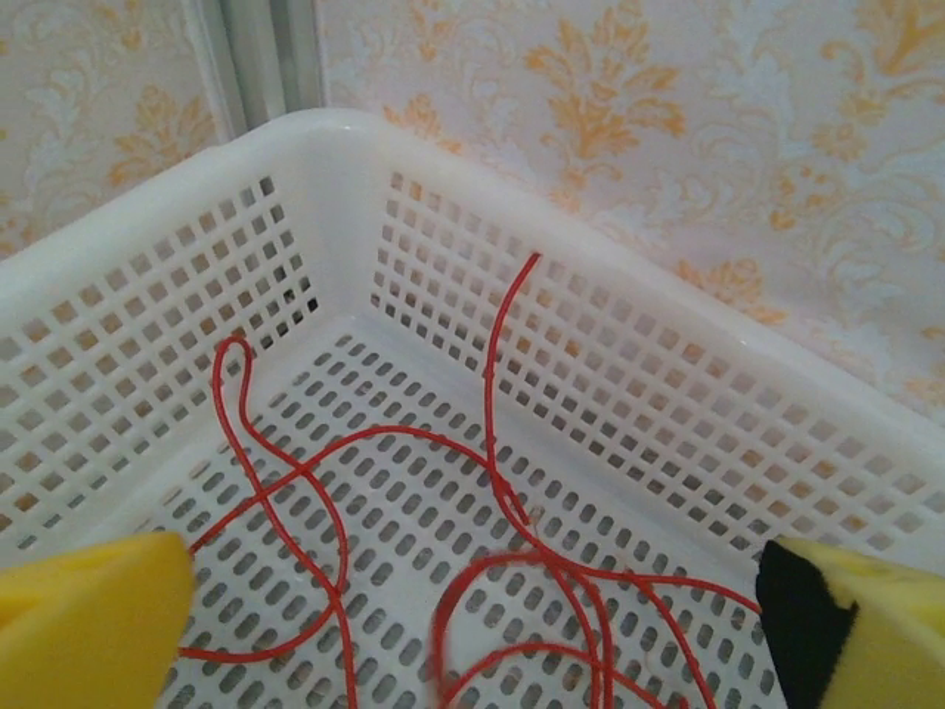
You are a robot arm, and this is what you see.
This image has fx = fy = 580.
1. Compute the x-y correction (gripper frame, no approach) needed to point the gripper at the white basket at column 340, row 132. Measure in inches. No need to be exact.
left: 2in; up: 2in
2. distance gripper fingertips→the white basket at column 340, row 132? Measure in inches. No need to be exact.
about 8in
